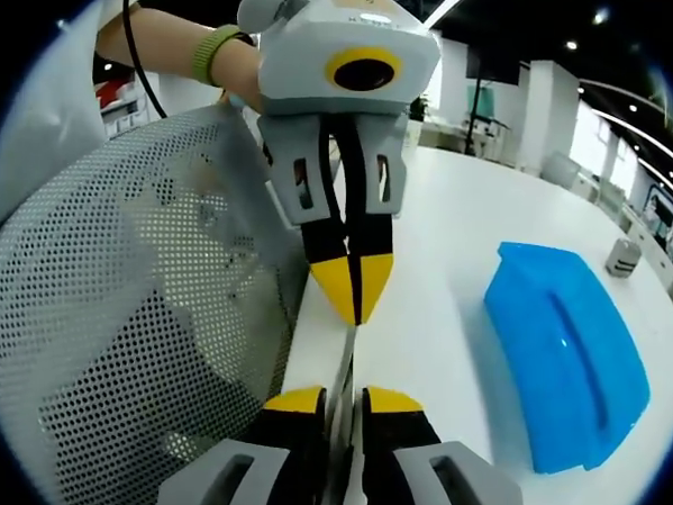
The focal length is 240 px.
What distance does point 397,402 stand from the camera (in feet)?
0.266

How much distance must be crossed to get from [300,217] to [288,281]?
89mm

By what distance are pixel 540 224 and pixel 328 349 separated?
1.328ft

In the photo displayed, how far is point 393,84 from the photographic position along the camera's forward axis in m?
0.082

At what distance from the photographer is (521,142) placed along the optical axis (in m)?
2.972

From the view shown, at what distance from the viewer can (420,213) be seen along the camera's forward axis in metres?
0.283

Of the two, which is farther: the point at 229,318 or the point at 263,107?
the point at 229,318

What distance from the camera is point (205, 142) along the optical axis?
143 mm

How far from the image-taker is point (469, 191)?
362 mm

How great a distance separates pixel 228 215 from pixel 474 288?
0.207m

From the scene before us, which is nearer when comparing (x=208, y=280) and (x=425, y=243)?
(x=208, y=280)

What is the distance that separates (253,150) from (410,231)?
177mm

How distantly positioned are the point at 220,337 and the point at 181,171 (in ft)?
0.366

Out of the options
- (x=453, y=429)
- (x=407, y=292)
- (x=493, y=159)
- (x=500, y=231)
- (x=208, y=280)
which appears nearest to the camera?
(x=453, y=429)

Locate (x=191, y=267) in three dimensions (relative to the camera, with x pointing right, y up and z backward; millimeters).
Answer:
(-87, -7, -124)

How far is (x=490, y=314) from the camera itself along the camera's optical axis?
156 millimetres

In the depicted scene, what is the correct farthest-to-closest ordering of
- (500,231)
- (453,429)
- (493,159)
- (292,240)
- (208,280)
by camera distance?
(493,159), (500,231), (292,240), (208,280), (453,429)

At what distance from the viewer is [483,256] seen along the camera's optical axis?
21.6 cm

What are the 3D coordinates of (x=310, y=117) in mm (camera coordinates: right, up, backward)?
(-14, 71, -109)

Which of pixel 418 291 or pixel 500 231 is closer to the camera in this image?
pixel 418 291

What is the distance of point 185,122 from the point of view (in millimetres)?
128

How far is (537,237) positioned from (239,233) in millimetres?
379

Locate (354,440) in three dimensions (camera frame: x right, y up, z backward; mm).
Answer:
(9, -96, -94)
